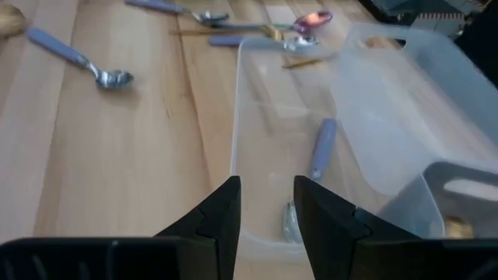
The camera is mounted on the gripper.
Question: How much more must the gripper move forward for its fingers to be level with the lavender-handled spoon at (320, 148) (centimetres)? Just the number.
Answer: 16.1

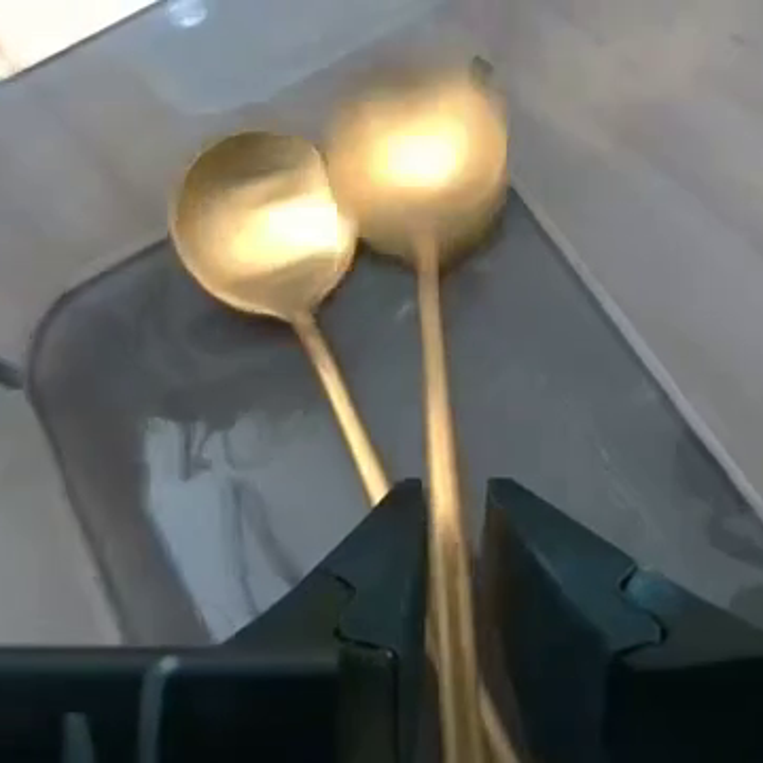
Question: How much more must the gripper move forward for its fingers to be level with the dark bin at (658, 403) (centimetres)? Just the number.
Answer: 3.6

